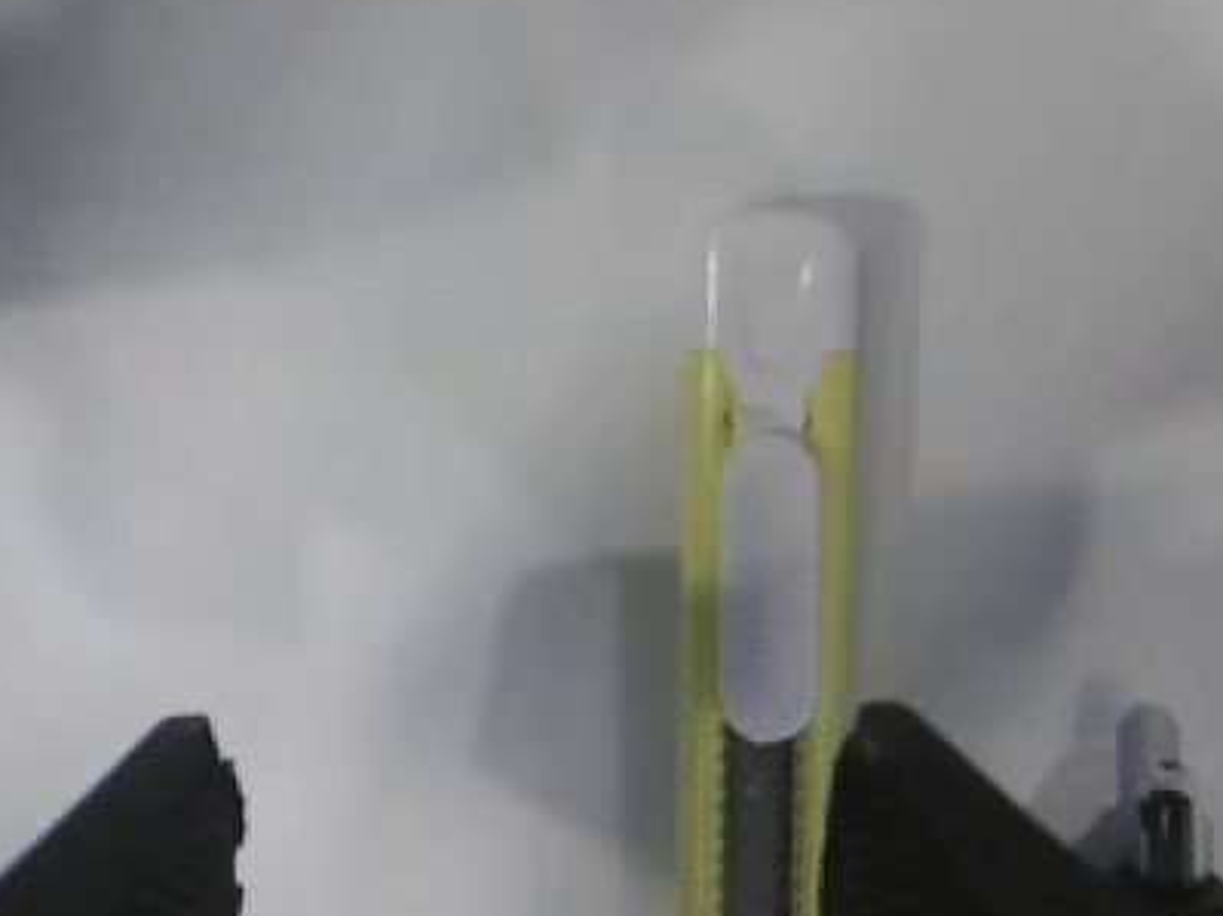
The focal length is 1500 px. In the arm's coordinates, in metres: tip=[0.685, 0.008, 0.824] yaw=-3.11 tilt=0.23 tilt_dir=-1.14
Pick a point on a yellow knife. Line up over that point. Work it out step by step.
Yellow knife: pixel (773, 681)
Where the gripper would land: (539, 627)
Gap right in the image: about 0.022 m
Gap up in the image: about -0.001 m
Image right, in the arm's axes = (cos(yaw), sin(yaw)) = (cos(-3.11), sin(-3.11)) = (-1.000, -0.032)
Image up, in the arm's axes = (-sin(yaw), cos(yaw)) = (0.032, -1.000)
Move = gap right * image right + gap up * image up = 0.022 * (-1.000, -0.032) + (-0.001) * (0.032, -1.000) = (-0.022, 0.000) m
Goal = tip + move = (0.685, 0.008) + (-0.022, 0.000) = (0.663, 0.008) m
Length of the move = sqrt((-0.022)^2 + 0.000^2) = 0.022 m
Lined up already (within 0.02 m)? 0.022 >= 0.02, so no
